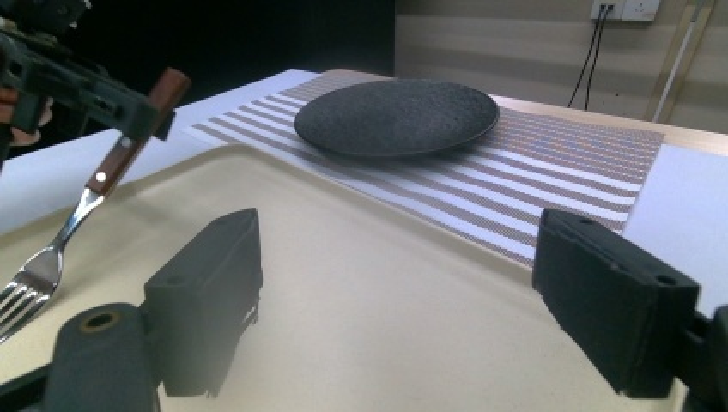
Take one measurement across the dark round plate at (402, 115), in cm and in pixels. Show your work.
Real size ≈ 20.1 cm
Edge pixels: (294, 125), (498, 110)
Size in pixels = √((498 − 294)² + (125 − 110)²) = 205 px
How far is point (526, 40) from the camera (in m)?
1.327
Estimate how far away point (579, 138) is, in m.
0.347
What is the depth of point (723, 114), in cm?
112.6
